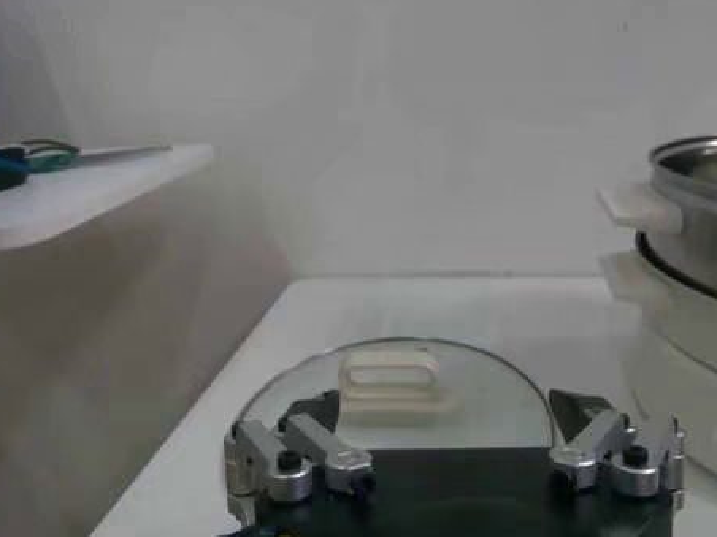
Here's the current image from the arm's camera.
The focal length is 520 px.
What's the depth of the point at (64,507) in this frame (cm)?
I'd estimate 111.8 cm.
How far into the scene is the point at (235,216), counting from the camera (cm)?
About 79.1 cm.
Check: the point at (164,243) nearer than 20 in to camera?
no
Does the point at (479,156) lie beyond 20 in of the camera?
yes
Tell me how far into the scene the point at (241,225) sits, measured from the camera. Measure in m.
0.794 m, roughly.
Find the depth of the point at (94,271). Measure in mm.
Its depth is about 876 mm.
